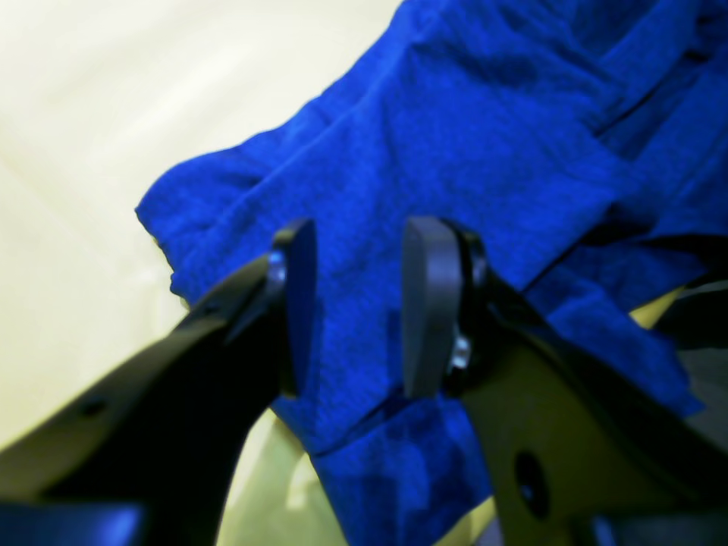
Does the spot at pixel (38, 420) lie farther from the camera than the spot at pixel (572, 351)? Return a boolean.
True
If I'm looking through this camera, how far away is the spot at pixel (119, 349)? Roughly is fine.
Approximately 7 in
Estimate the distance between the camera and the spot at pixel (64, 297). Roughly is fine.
Approximately 7 in
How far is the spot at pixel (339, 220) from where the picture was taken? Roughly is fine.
Approximately 6 in
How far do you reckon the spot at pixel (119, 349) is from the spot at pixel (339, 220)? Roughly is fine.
Approximately 4 in
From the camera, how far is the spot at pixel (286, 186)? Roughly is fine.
Approximately 6 in
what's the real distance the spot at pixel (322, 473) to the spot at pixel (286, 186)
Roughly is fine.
Approximately 4 in
